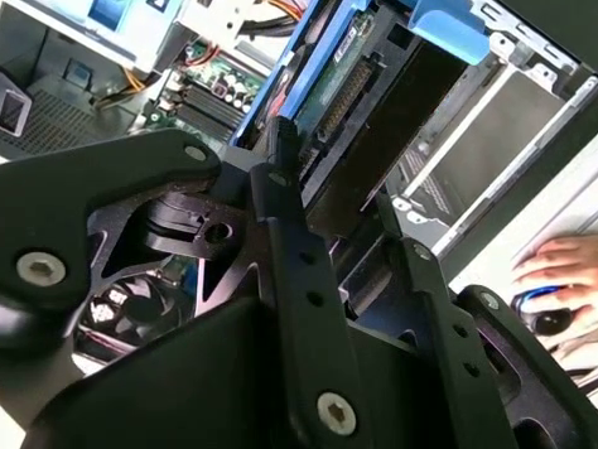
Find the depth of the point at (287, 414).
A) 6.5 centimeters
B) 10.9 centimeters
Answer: A) 6.5 centimeters
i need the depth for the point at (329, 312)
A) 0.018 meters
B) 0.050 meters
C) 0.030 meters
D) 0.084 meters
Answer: D) 0.084 meters
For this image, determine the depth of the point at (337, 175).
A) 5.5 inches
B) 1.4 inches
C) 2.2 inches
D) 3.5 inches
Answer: A) 5.5 inches
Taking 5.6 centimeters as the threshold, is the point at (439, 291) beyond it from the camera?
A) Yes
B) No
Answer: A) Yes
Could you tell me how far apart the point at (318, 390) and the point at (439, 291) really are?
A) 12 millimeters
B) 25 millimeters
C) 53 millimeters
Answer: C) 53 millimeters
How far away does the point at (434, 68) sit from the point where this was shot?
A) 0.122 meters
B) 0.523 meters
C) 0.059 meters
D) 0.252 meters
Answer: A) 0.122 meters
